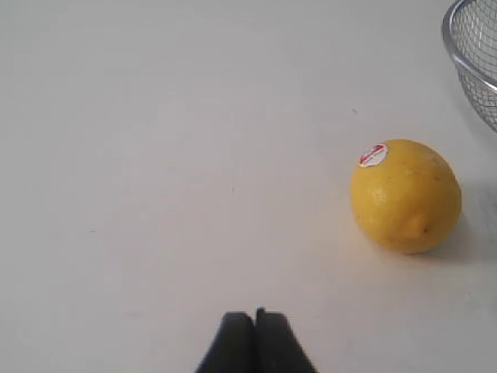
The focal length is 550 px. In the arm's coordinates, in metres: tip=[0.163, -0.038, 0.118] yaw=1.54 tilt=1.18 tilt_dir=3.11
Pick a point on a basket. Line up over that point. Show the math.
Basket: pixel (473, 73)
Where the gripper would land: below the image
Error right in the image ≈ 0.125 m
Error up in the image ≈ 0.214 m
Image right, in the arm's axes = (cos(yaw), sin(yaw)) = (cos(1.54), sin(1.54)) = (0.031, 1.000)
Image up, in the arm's axes = (-sin(yaw), cos(yaw)) = (-1.000, 0.031)
Move = error right × image right + error up × image up = 0.125 × (0.031, 1.000) + 0.214 × (-1.000, 0.031) = (-0.210, 0.132) m
Goal = tip + move = (0.163, -0.038) + (-0.210, 0.132) = (-0.047, 0.094) m
Distance to move = √((-0.210)² + 0.132²) = 0.248 m
Already lined up (within 0.02 m)? 0.248 ≥ 0.02, so no
